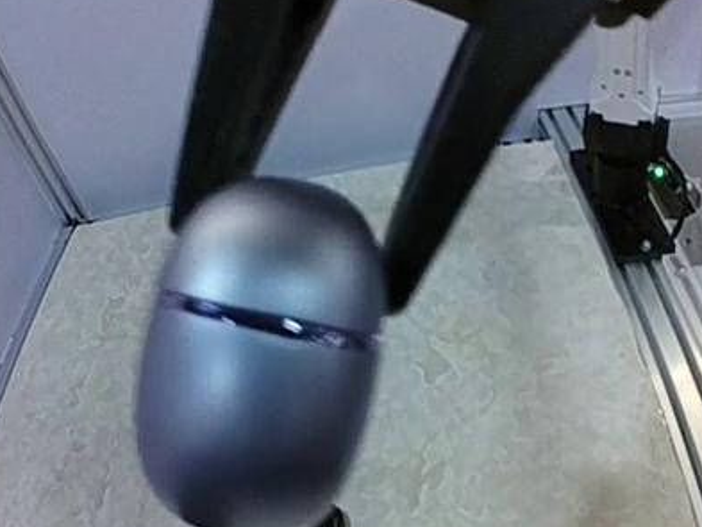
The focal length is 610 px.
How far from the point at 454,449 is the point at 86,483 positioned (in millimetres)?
354

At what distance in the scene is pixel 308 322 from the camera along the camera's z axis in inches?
2.41

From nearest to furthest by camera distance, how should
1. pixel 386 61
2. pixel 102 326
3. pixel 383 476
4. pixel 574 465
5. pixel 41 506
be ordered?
pixel 574 465, pixel 383 476, pixel 41 506, pixel 102 326, pixel 386 61

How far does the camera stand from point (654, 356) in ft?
1.640

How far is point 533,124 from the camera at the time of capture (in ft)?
2.675

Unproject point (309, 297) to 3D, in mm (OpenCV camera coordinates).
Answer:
(-4, 3, 62)

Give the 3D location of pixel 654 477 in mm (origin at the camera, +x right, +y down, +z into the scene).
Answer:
(239, 169, 420)

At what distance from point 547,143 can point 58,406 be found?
68.0 centimetres

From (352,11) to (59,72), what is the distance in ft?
1.360

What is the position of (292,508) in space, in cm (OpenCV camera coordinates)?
(-0.7, 2.7, 6.4)

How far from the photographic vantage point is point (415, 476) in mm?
475

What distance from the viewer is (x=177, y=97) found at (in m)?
0.795

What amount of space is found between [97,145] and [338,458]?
89.4 cm

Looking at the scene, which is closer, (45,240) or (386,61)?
(386,61)

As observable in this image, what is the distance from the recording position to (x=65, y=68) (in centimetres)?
75.9

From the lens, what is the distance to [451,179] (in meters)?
0.082

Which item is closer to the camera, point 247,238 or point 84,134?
point 247,238

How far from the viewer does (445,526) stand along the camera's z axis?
43.8cm

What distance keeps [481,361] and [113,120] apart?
613 mm

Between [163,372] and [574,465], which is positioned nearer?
[163,372]

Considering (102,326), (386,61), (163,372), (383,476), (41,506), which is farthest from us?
(386,61)

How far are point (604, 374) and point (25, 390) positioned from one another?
627 mm

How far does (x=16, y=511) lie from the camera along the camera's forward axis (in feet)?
1.708
